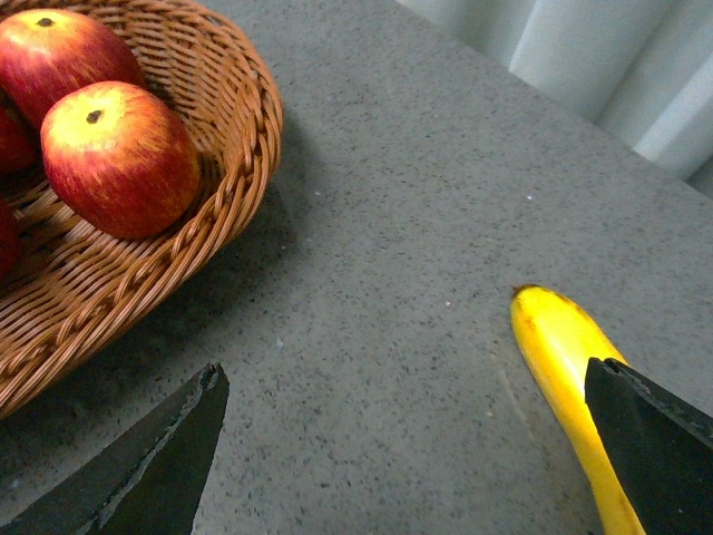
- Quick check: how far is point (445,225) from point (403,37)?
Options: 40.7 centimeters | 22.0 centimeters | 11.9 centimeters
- 22.0 centimeters
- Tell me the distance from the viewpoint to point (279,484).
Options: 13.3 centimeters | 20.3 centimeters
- 20.3 centimeters
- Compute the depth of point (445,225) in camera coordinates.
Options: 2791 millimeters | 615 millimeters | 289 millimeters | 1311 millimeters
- 289 millimeters
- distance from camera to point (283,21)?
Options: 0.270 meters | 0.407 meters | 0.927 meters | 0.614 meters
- 0.407 meters
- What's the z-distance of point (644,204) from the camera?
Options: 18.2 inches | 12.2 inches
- 12.2 inches
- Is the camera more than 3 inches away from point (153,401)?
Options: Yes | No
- Yes
